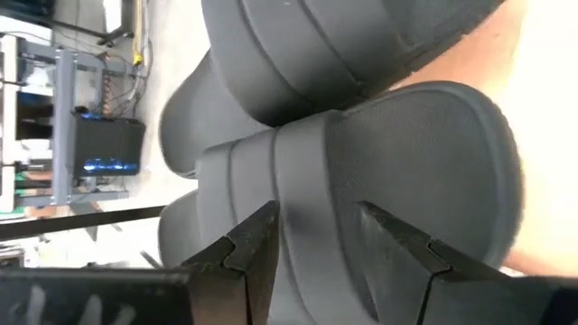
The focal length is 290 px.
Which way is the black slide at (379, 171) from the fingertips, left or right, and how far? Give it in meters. right: 0.024 meters
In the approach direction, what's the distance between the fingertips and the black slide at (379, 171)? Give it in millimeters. 8 millimeters
